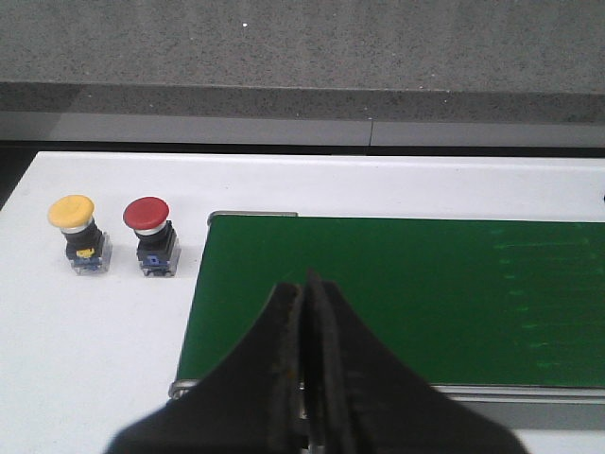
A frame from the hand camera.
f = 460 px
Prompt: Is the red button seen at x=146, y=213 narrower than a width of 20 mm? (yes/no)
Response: No

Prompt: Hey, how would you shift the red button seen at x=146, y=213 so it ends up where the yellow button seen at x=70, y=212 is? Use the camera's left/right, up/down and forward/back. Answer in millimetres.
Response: left by 65, up by 1, forward by 0

